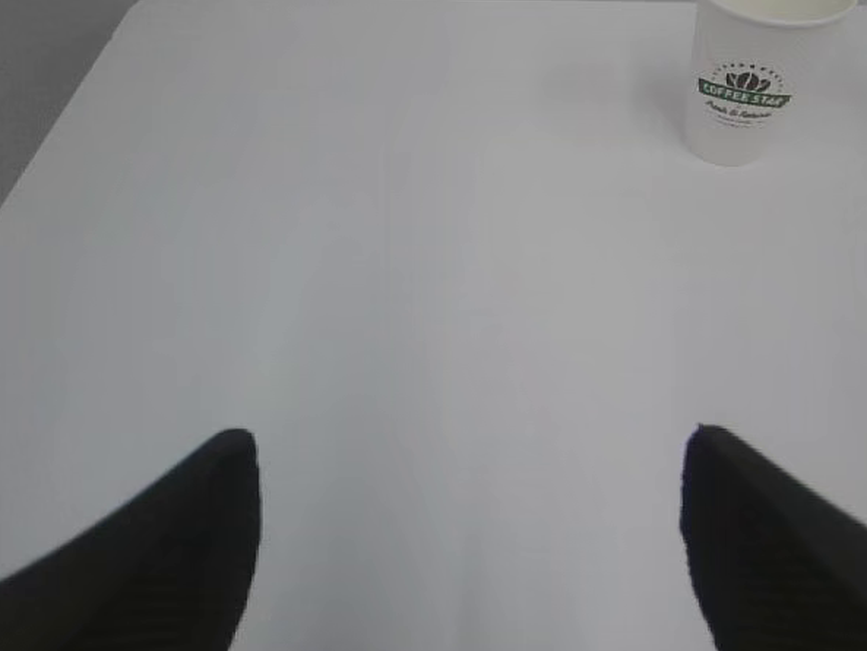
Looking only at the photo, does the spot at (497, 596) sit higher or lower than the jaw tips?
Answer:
Lower.
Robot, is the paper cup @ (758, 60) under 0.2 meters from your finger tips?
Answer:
No.
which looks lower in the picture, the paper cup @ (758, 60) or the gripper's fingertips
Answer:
The gripper's fingertips.
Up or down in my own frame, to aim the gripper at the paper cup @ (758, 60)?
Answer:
Up.
